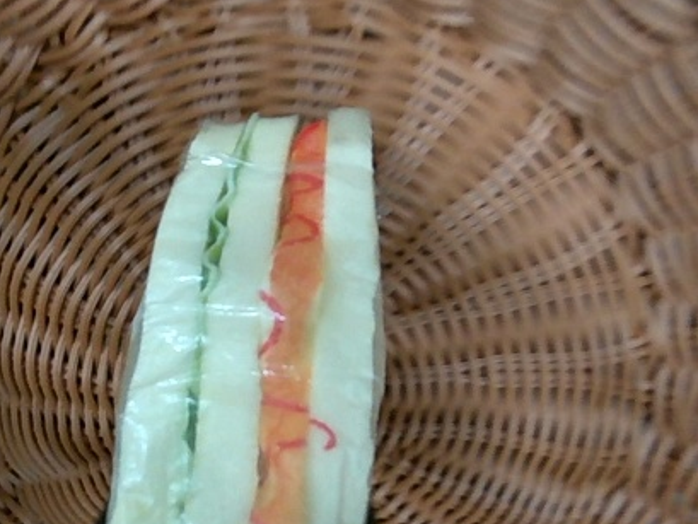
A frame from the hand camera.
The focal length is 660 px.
What's the distance to the surface at [466, 96] from the camera position? [cm] Tell me briefly.
=> I'd say 18.5 cm.
The sandwich at [256, 434] or the surface at [634, 260], farther from camera? Tell me briefly.
=> The surface at [634, 260] is deeper.
how far is the surface at [359, 489] from the surface at [664, 200] in real life
[cm] Tell me briefly.
=> Approximately 11.7 cm.
Quick one: the surface at [359, 489] nearer the lens than the surface at [528, 260]?
=> yep
